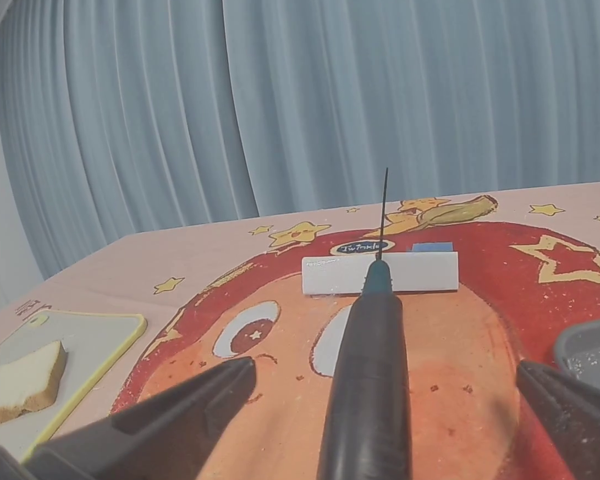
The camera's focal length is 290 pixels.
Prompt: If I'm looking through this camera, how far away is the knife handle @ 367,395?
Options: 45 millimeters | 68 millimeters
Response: 68 millimeters

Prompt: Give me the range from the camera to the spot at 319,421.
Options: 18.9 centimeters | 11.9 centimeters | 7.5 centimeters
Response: 11.9 centimeters

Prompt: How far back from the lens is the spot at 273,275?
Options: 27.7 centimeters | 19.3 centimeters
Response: 27.7 centimeters

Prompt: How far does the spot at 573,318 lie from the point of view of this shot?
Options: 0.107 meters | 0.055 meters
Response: 0.107 meters

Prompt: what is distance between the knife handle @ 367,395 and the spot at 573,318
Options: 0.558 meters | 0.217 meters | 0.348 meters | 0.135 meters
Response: 0.135 meters

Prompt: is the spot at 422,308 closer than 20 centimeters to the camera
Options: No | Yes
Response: Yes

